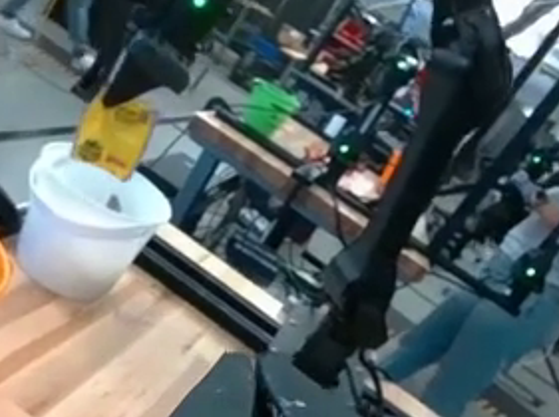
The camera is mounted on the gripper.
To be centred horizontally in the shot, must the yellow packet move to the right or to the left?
right

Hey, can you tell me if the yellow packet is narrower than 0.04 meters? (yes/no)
No.

